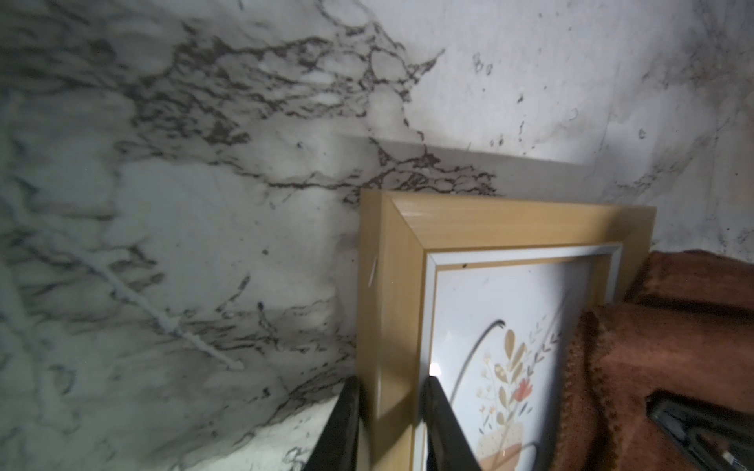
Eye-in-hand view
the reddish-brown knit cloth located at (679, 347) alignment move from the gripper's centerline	Right by 0.119 metres and up by 0.003 metres
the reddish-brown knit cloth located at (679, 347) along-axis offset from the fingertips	0.013 metres
